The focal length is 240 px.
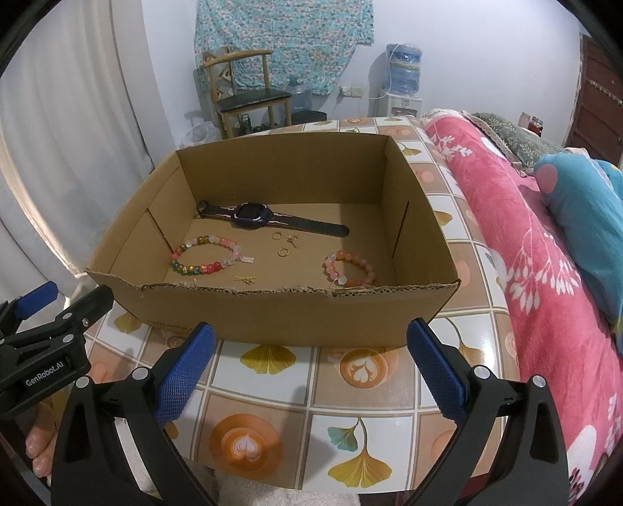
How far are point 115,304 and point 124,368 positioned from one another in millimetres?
101

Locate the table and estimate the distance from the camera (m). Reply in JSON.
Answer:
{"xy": [389, 374], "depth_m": 0.196}

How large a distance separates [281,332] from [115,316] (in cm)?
25.1

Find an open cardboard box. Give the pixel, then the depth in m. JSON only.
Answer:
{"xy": [273, 315], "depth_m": 0.158}

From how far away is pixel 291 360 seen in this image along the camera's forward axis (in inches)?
8.33

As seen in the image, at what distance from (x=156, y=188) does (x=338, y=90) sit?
179.7 cm

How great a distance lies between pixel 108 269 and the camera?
0.17m

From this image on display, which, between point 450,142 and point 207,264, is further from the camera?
point 450,142

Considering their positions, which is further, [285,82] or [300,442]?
[285,82]

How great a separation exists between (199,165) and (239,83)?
1.73 meters

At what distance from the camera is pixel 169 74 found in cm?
104.5

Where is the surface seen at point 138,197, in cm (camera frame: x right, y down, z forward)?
(-19.6, -6.9, 21.7)

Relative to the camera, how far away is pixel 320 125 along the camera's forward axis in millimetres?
578

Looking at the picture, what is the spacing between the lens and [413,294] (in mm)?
130

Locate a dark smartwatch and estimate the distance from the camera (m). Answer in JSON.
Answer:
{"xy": [249, 213], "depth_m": 0.320}

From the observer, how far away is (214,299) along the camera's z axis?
14.5cm

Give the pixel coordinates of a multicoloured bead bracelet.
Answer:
[205, 256]

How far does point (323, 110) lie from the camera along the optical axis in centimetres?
165.9

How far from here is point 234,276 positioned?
0.27 meters

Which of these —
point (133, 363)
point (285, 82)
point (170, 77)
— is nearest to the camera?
point (133, 363)

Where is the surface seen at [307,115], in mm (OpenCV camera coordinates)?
(-13, -986, 1436)

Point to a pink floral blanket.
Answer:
[526, 241]

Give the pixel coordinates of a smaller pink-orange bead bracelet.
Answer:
(351,269)
